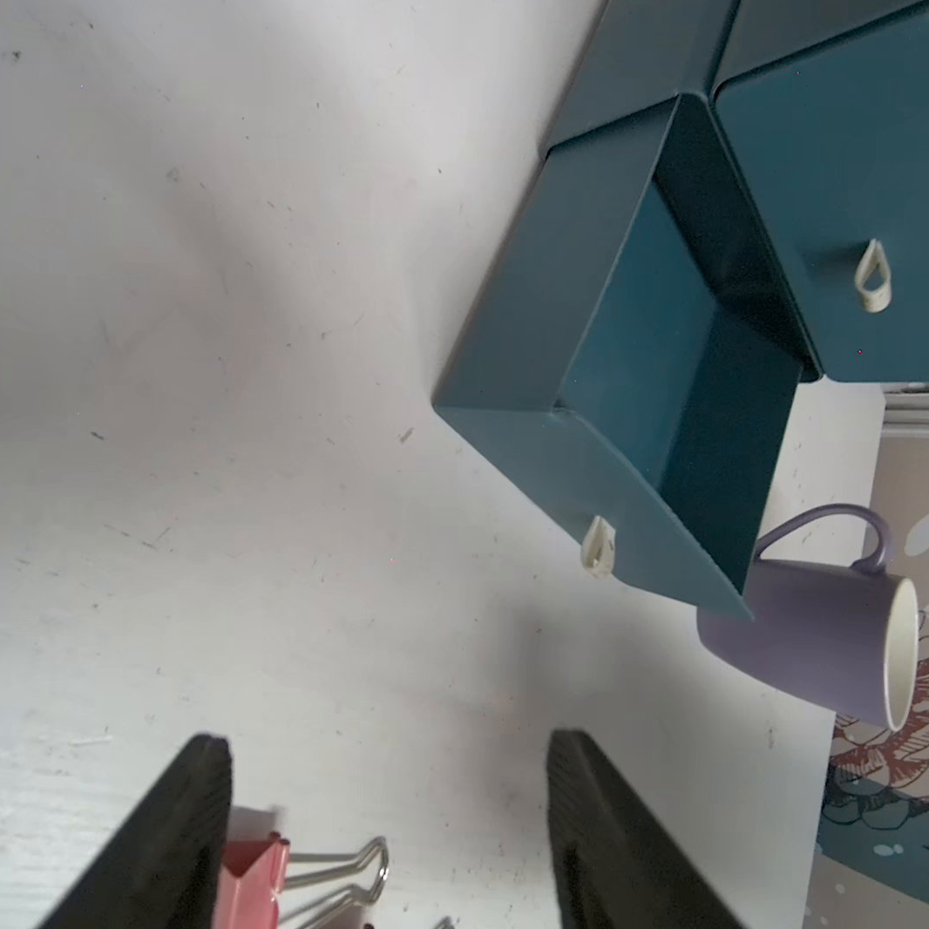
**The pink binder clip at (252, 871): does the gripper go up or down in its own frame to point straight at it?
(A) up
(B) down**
(B)

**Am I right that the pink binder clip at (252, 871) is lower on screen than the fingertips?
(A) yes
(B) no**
(A)

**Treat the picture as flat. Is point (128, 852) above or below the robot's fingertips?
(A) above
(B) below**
(B)

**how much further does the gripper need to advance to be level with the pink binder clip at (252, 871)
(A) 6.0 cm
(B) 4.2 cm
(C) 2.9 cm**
(B)

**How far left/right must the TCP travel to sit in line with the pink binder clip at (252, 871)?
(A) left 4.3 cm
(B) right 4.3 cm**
(A)

